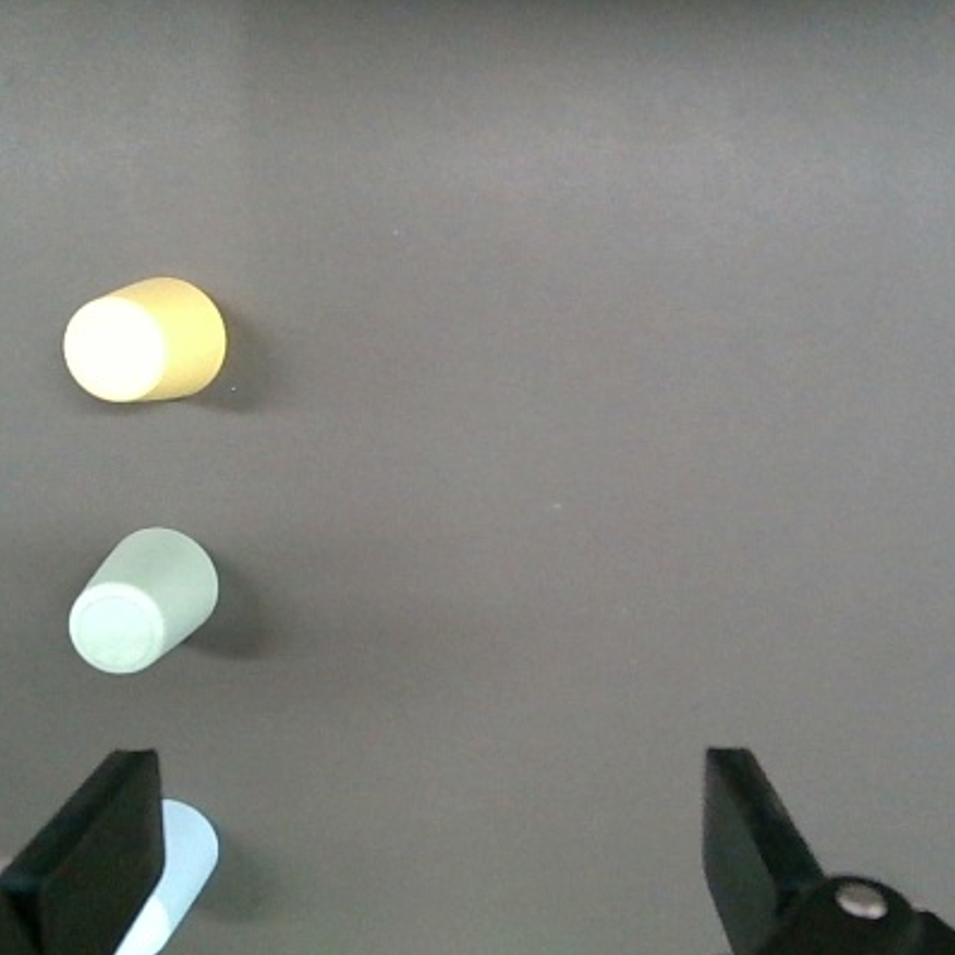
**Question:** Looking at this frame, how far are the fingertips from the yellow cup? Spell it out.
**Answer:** three hundred ninety-four millimetres

